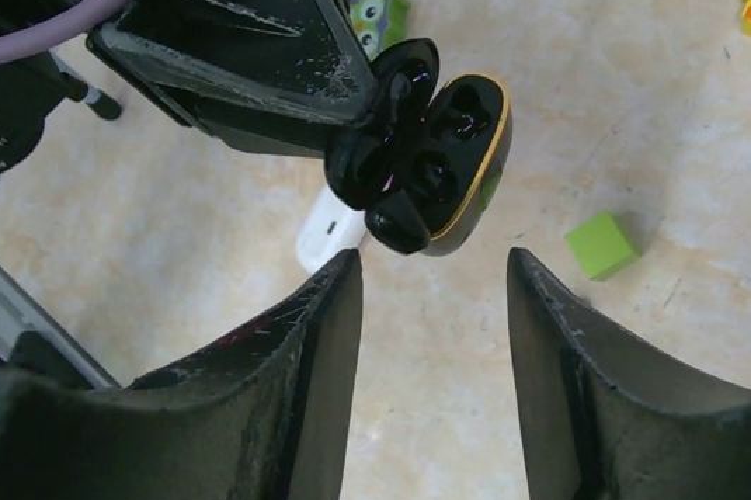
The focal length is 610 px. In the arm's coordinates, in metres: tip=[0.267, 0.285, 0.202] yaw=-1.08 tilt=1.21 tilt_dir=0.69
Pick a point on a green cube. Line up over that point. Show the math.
Green cube: at (605, 254)
Where the gripper would land: (607, 310)
Offset right in the picture: about 0.006 m
Offset up in the picture: about 0.025 m
Picture right, in the arm's axes = (cos(yaw), sin(yaw)) = (cos(-1.08), sin(-1.08)) = (0.471, -0.882)
Picture up, in the arm's axes = (-sin(yaw), cos(yaw)) = (0.882, 0.471)
Move = offset right * picture right + offset up * picture up = 0.006 * (0.471, -0.882) + 0.025 * (0.882, 0.471) = (0.025, 0.006) m
New position = tip + move = (0.267, 0.285) + (0.025, 0.006) = (0.292, 0.291) m
Length of the move = sqrt(0.025^2 + 0.006^2) = 0.026 m
Lined up to begin with (within 0.02 m)? 0.026 >= 0.02, so no
